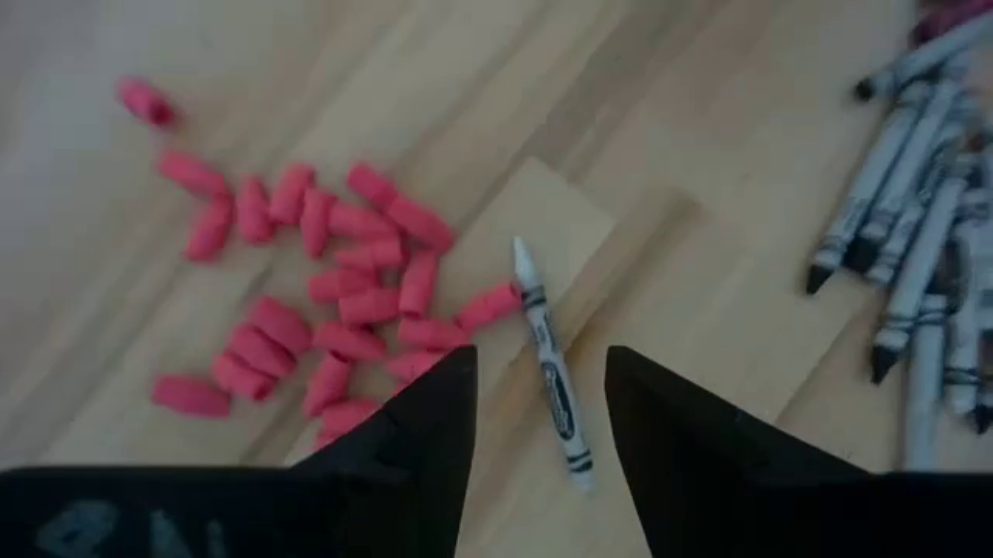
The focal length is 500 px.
If someone blew on the grey crayon seen at [897, 126] from the side facing away from the middle of the photo, which way would it drift in the image, right or left? Left.
If the white crayon seen at [964, 231] were reflected across the gripper in the camera view, which side of the gripper would it end up on, right or left? Left.
